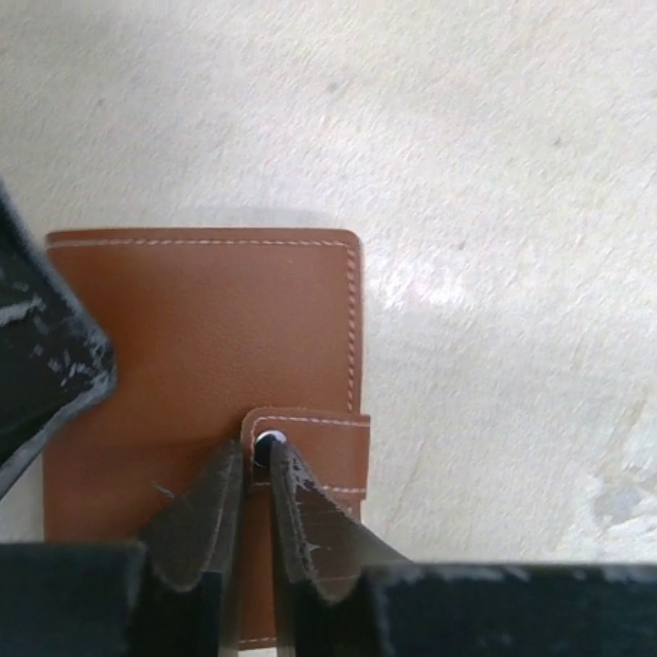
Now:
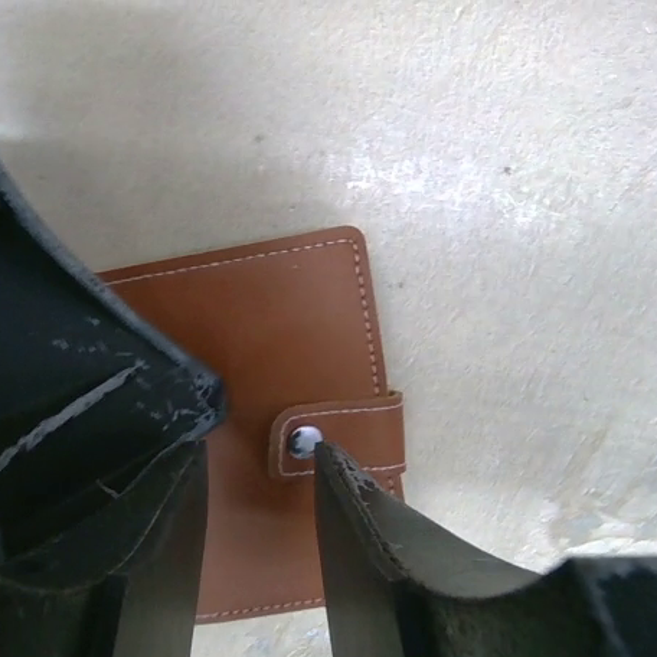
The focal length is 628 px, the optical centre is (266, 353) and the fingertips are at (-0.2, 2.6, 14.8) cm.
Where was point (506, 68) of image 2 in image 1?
[557, 49]
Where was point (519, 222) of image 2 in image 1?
[567, 193]
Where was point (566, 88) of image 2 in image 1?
[606, 75]
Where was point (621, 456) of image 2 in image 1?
[656, 428]
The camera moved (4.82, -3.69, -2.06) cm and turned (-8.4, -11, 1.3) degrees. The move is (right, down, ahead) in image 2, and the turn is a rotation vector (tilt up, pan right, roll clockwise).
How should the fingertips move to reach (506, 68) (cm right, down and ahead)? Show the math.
In image 1: (557, 49)
Lens distortion: small
With the camera's turn undone = (557, 49) rotated by (8.4, 11, -1.3) degrees = (749, -134)
Parallax in x = 749 - 506 = 243 px
Pixels from centre = 749 - 266 = 483 px
Depth = (focal length * move right - pixels from centre * move ahead) / parallax = (628 * 4.82 - 483 * (-2.06)) / 243 = (3026.96 - (-994.98)) / 243 = 4021.94 / 243 = 16.6 cm
Right of the camera = (x - centre x) * depth / focal length = (506 - 266) * 16.6 / 628 = 6.3 cm
Down from the camera = (y - centre y) * depth / focal length = (68 - 353) * 16.6 / 628 = -7.5 cm
Offset = (right, down, depth) - fingertips = (6.3, -7.5, 16.6) - (-0.2, 2.6, 14.8) = (6.5, -10.1, 1.8) cm
Would the fingertips close on that exact spot? no
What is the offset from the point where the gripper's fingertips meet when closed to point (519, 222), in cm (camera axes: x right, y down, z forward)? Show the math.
In image 1: (567, 193)
Lens distortion: small
With the camera's turn undone = (567, 193) rotated by (8.4, 11, -1.3) degrees = (750, 52)
Parallax in x = 750 - 519 = 231 px
Pixels from centre = 750 - 266 = 484 px
Depth = (focal length * move right - pixels from centre * move ahead) / parallax = (628 * 4.82 - 484 * (-2.06)) / 231 = (3026.96 - (-997.04)) / 231 = 4024 / 231 = 17.4 cm
Right of the camera = (x - centre x) * depth / focal length = (519 - 266) * 17.4 / 628 = 7.0 cm
Down from the camera = (y - centre y) * depth / focal length = (222 - 353) * 17.4 / 628 = -3.6 cm
Offset = (right, down, depth) - fingertips = (7.0, -3.6, 17.4) - (-0.2, 2.6, 14.8) = (7.2, -6.2, 2.6) cm
Would the fingertips close on that exact spot? no
